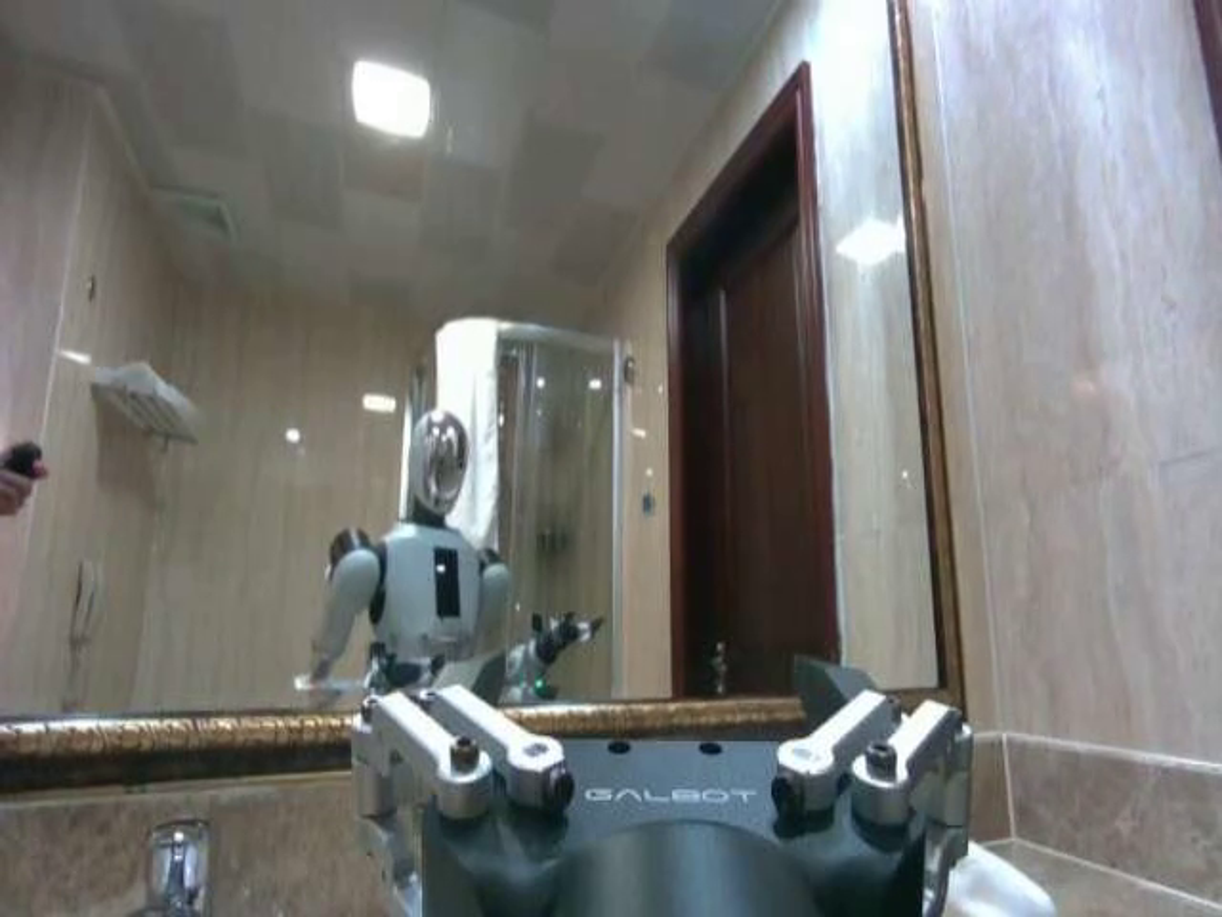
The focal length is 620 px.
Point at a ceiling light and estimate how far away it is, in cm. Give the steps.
Location: (394, 98)
Opposite edges: (352, 96), (432, 105)
Apparent span = sqrt((432 - 352)**2 + (105 - 96)**2) = 81 px
Actual span ~ 11.2 cm
Distance = focal length * actual span / apparent span = 620 * 11.2 / 81 = 85.7 cm
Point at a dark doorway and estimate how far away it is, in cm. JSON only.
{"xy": [753, 440], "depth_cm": 166.3}
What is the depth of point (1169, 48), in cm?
84.5
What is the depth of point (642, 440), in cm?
218.3
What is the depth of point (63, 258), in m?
0.744
